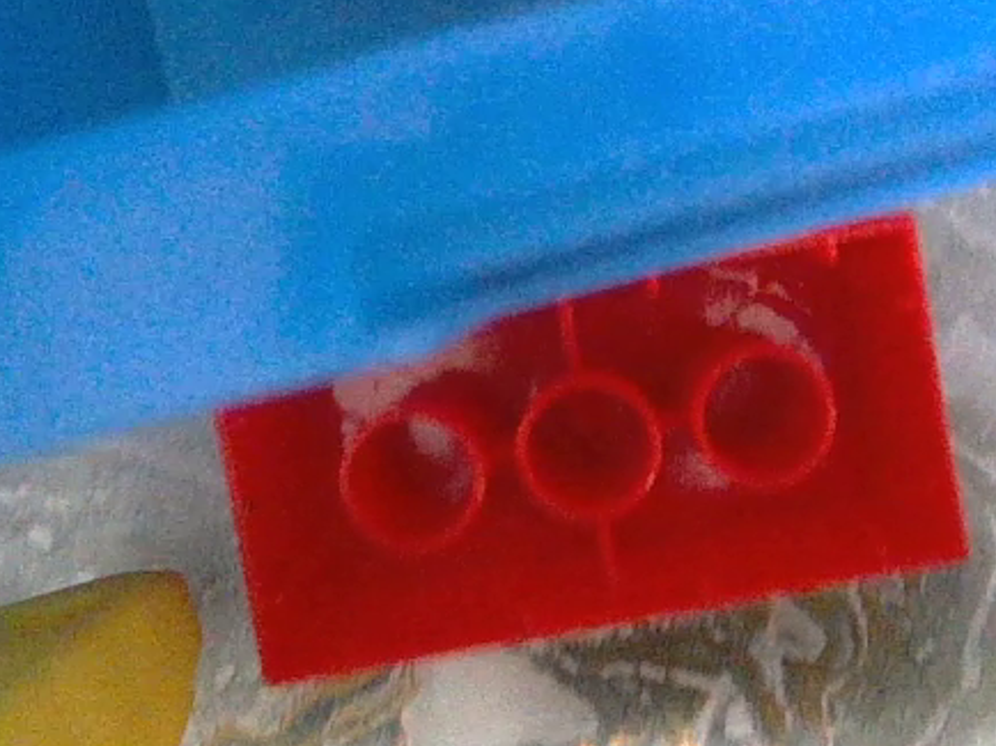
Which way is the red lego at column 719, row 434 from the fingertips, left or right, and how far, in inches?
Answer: 0.4 in to the right, roughly.
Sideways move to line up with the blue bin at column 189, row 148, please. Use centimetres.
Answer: 2.1 cm to the left, approximately.
